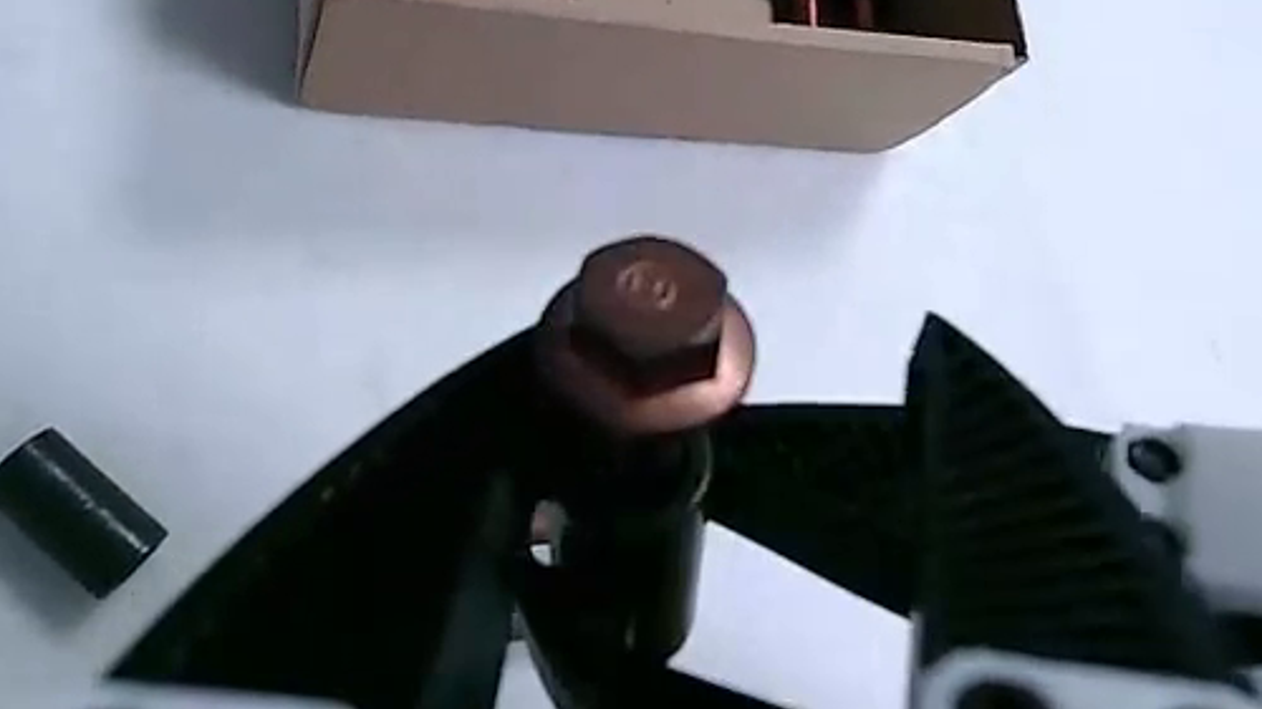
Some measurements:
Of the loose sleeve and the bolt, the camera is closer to the bolt.
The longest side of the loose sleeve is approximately 3.5 cm.
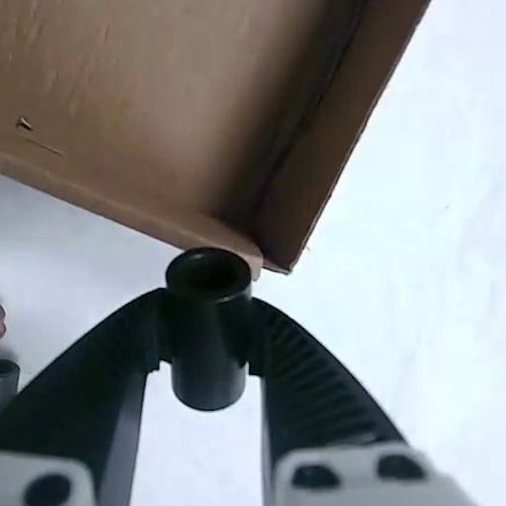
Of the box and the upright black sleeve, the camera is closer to the upright black sleeve.
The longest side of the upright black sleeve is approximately 4.2 cm.
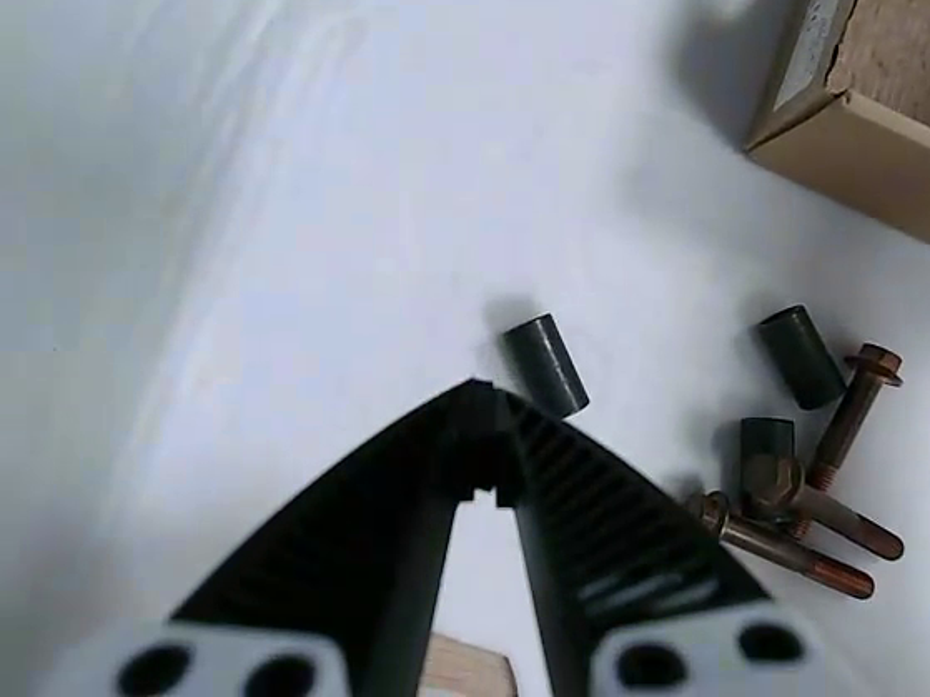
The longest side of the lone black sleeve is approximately 3.4 cm.
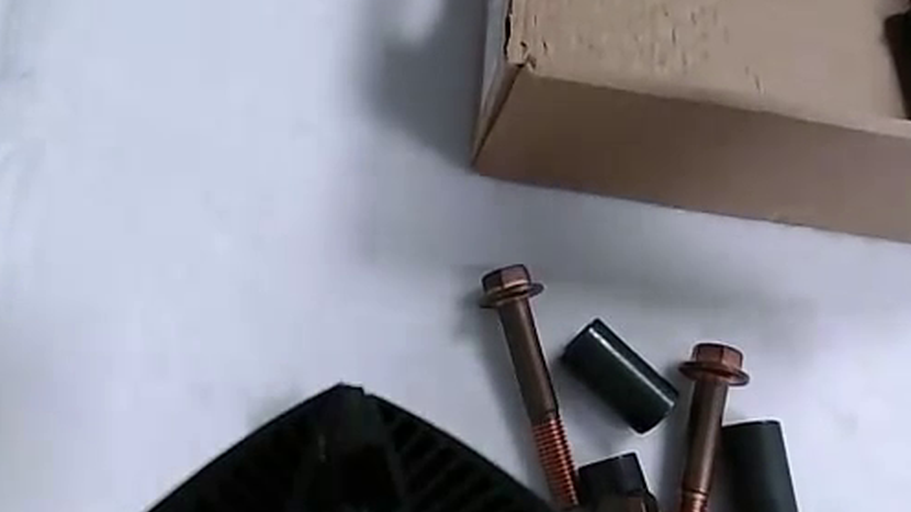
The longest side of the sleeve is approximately 3.5 cm.
